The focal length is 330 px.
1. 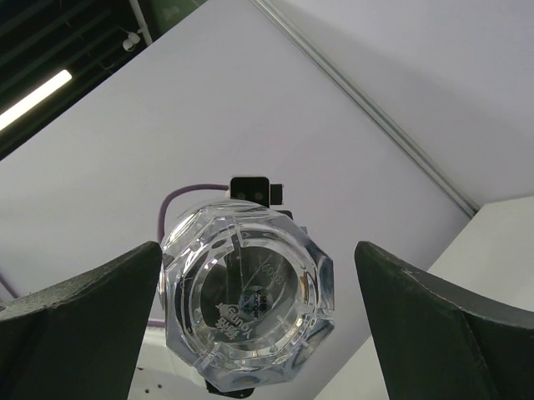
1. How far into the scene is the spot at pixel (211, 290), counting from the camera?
I'd say 119 millimeters.
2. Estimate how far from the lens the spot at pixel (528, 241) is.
I'd estimate 598 millimeters.
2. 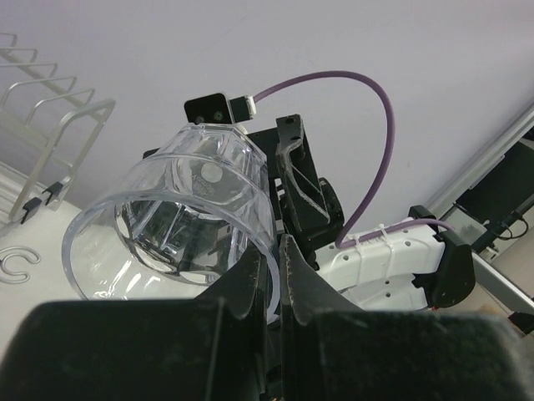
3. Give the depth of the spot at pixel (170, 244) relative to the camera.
Close to 171 millimeters.
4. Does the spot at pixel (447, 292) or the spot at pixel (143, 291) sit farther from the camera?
The spot at pixel (447, 292) is the farther one.
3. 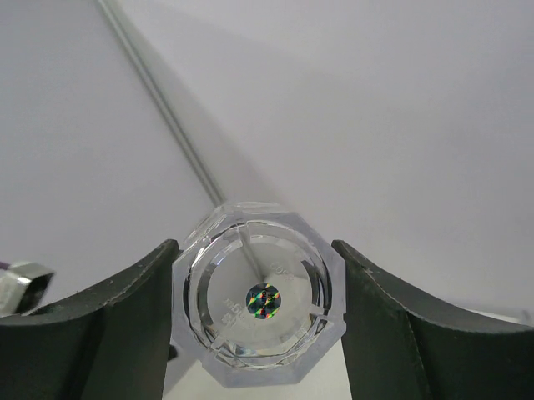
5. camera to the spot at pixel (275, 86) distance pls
Depth: 620 millimeters.
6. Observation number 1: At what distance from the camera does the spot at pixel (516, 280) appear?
Its depth is about 539 millimeters.
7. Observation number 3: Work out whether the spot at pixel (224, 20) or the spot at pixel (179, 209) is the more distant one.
The spot at pixel (179, 209) is the farther one.
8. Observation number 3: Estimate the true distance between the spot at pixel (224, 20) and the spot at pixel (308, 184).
Estimated: 365 millimeters.
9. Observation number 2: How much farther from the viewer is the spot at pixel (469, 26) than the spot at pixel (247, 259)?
It's 502 millimeters deeper.
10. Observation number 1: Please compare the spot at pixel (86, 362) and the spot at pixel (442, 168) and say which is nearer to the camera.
Looks like the spot at pixel (86, 362).
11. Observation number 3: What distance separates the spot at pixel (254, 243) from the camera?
Depth: 117 millimeters.
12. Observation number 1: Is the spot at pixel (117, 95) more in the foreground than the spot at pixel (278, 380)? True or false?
false
